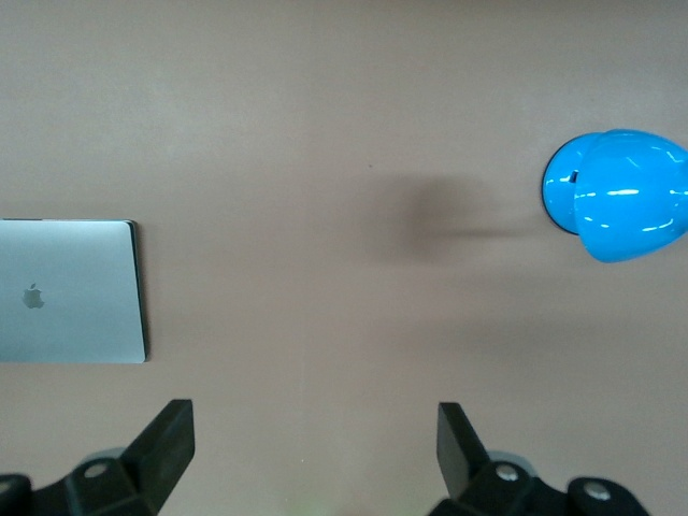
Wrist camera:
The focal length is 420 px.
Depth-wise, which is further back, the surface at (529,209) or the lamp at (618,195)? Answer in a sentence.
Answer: From the camera's viewpoint, the farther of the surface at (529,209) and the lamp at (618,195) is the surface at (529,209).
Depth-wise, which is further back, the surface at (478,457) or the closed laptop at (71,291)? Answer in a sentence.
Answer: From the camera's viewpoint, the farther of the surface at (478,457) and the closed laptop at (71,291) is the closed laptop at (71,291).
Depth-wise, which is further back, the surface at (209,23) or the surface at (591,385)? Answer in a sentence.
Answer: From the camera's viewpoint, the farther of the surface at (209,23) and the surface at (591,385) is the surface at (591,385).
